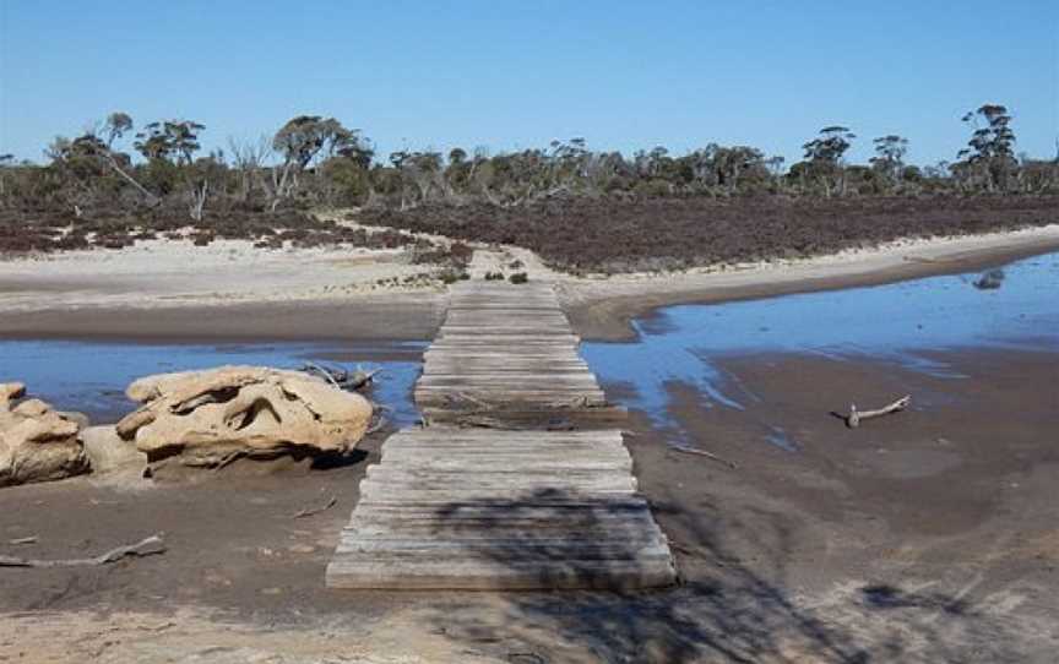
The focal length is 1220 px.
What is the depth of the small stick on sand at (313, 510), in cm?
821.1
